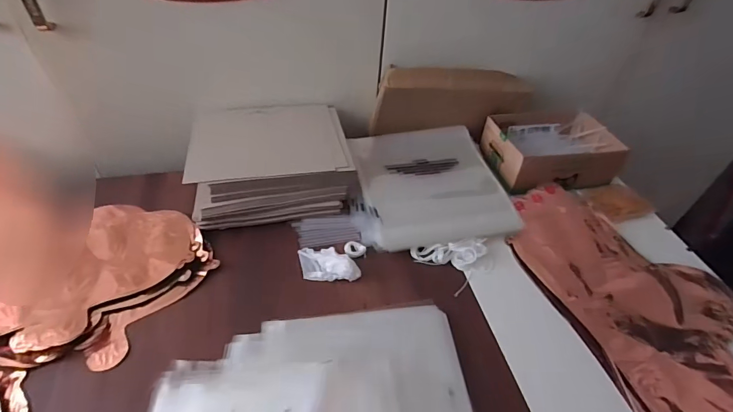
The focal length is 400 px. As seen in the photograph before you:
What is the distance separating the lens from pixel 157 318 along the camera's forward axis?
452 millimetres

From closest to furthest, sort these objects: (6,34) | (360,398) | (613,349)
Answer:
(360,398), (613,349), (6,34)

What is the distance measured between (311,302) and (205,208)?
0.614 feet

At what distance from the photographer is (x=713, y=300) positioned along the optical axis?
503 mm

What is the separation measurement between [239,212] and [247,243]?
0.045 m

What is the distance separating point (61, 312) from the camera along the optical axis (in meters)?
0.433

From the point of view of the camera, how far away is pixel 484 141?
67.8 centimetres

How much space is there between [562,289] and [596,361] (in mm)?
90

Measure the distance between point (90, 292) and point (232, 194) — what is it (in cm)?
19.4

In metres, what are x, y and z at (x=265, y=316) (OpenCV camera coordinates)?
(-0.116, 0.127, 0.461)

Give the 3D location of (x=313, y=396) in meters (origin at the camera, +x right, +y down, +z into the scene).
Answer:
(-0.050, 0.179, 0.377)

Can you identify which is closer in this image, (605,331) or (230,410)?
(230,410)

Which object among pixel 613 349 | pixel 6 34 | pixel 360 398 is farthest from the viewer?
pixel 6 34

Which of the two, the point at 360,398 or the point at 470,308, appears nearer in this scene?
the point at 360,398

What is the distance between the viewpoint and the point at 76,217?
0.540 m

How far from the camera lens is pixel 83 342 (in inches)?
16.46

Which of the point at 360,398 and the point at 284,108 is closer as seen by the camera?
the point at 360,398

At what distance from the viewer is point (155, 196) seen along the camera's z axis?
1.934 ft

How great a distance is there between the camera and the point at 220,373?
40.8 cm

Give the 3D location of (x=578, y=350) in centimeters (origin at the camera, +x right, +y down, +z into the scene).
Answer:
(24.4, 16.7, 46.2)

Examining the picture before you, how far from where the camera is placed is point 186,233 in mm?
522

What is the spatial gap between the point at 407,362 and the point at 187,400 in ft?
0.717

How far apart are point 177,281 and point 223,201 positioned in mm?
115
